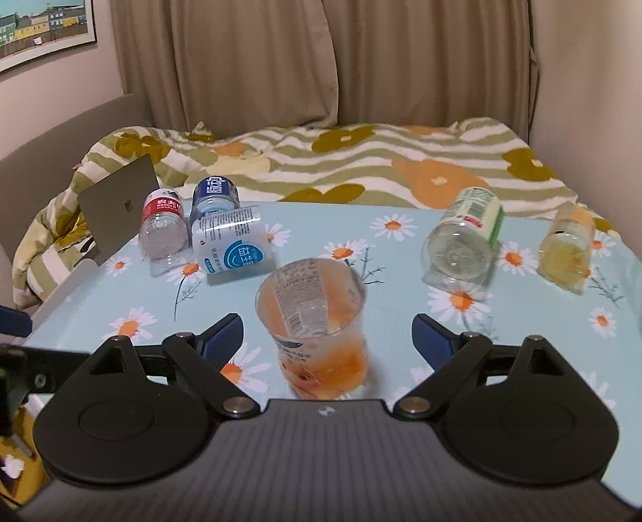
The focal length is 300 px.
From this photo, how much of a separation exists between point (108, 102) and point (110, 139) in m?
0.442

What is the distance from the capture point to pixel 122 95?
4.224 ft

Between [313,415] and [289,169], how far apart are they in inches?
38.14

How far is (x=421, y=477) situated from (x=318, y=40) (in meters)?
1.356

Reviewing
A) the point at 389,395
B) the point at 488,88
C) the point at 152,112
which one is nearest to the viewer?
the point at 389,395

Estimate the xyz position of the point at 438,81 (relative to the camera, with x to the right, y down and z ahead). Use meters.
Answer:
(0.540, -0.795, 1.186)

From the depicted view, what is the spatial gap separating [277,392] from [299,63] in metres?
1.366

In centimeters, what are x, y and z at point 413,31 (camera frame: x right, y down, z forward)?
(39.7, -98.0, 104.4)

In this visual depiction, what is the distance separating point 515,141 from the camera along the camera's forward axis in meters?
0.913

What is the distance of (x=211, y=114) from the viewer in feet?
4.846

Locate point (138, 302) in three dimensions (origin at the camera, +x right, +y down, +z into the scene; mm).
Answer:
(-204, 58, 277)

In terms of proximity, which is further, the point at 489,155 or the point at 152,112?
the point at 152,112

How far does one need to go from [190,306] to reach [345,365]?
183 mm

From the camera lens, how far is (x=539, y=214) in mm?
558

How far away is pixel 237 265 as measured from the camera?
0.289m

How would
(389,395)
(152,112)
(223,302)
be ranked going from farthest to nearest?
1. (152,112)
2. (223,302)
3. (389,395)

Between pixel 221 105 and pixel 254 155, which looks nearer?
pixel 254 155

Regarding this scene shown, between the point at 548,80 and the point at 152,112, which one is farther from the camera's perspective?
the point at 152,112

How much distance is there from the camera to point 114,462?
3.2 centimetres

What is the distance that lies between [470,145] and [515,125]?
0.436 meters

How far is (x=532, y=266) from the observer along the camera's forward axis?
10.25 inches

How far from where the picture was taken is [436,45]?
3.502 feet

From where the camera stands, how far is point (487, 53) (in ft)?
3.373
